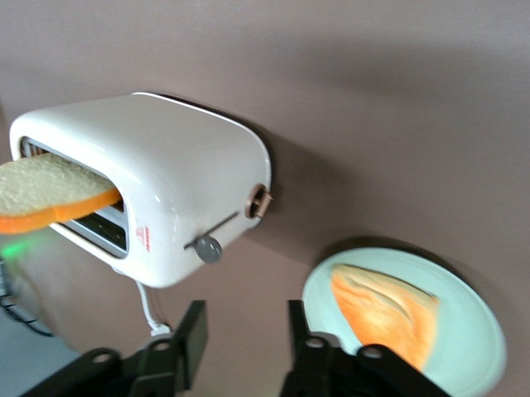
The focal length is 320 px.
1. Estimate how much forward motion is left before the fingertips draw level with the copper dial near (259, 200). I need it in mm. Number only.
186
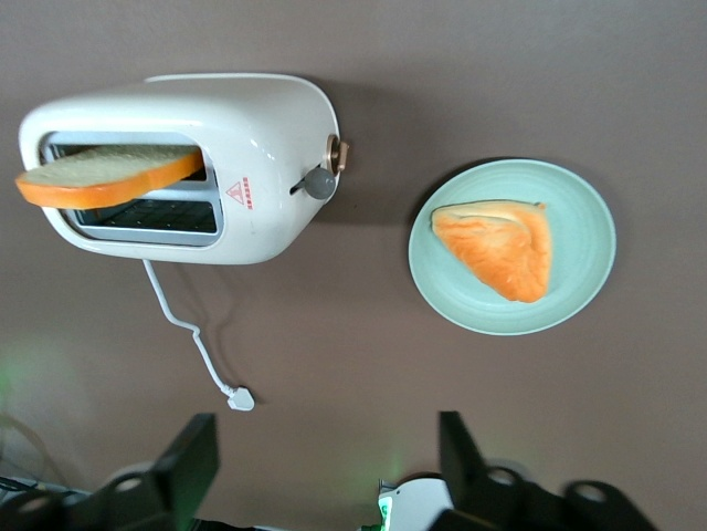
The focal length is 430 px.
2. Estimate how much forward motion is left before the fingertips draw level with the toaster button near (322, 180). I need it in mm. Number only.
176
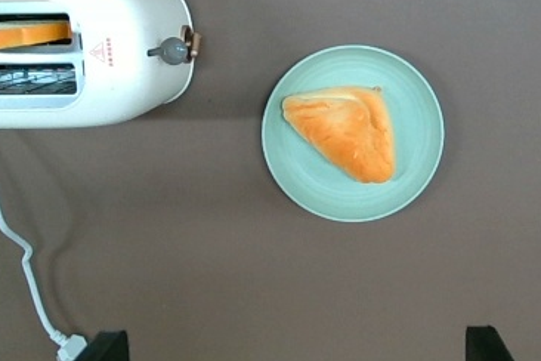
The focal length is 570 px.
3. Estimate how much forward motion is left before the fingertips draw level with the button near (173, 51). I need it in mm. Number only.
351
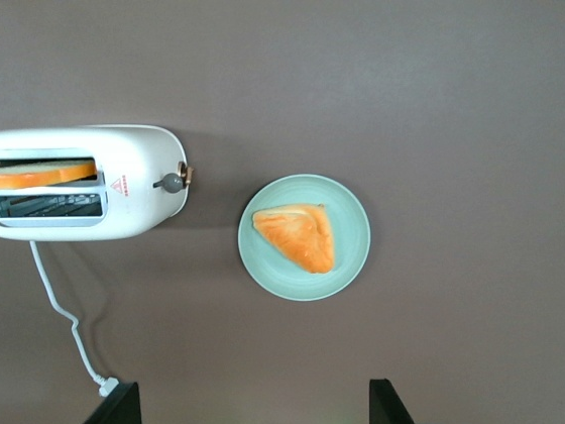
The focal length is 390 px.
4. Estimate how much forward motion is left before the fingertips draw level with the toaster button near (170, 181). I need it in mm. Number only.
316
